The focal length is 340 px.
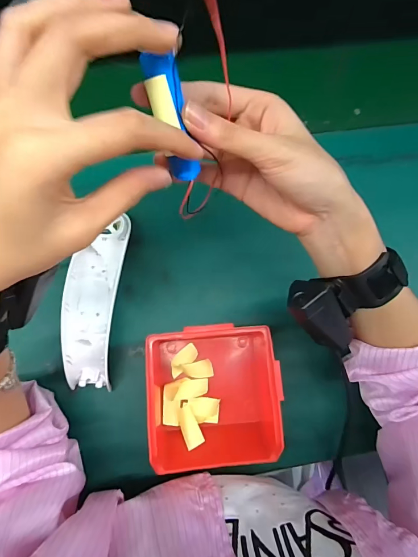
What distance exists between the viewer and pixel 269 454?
1.082 ft

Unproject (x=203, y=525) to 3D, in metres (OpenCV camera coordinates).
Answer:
(-0.004, 0.189, 0.251)

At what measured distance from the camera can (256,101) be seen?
0.732 ft

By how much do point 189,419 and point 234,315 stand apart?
12.5 cm

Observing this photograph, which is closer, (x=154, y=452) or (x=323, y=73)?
(x=154, y=452)

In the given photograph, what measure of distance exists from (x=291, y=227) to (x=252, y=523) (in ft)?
0.789

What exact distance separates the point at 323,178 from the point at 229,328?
16.6 cm

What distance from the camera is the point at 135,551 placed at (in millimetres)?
231

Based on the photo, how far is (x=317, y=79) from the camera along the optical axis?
0.480 m

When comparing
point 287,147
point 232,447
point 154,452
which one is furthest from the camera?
point 232,447

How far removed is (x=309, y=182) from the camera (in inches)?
8.59

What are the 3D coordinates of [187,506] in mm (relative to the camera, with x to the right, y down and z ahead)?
(-17, 183, 263)

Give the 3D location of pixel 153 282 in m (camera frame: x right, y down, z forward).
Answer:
(-0.063, 0.005, 0.390)

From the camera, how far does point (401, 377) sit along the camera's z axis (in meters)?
0.287

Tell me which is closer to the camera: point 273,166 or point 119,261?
point 273,166

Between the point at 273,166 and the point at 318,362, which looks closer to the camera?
the point at 273,166

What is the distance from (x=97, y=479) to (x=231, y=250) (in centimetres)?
28.3

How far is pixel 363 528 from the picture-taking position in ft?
0.745

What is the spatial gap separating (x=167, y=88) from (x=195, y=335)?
20.9cm

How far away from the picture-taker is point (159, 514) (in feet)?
0.836

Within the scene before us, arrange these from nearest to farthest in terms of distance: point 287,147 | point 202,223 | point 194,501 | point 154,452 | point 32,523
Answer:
point 287,147 → point 32,523 → point 194,501 → point 154,452 → point 202,223

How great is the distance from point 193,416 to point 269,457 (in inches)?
3.44

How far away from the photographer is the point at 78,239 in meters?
0.177
